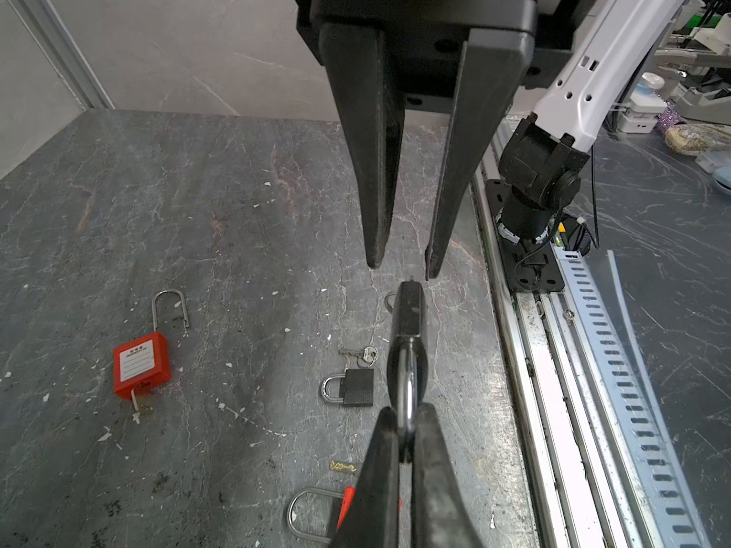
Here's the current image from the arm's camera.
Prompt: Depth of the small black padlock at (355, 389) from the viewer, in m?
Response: roughly 0.308 m

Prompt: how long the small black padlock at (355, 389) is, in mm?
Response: roughly 54 mm

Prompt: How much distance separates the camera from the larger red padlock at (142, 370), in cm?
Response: roughly 30.0 cm

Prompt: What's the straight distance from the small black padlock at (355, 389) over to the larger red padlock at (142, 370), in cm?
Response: roughly 19.9 cm

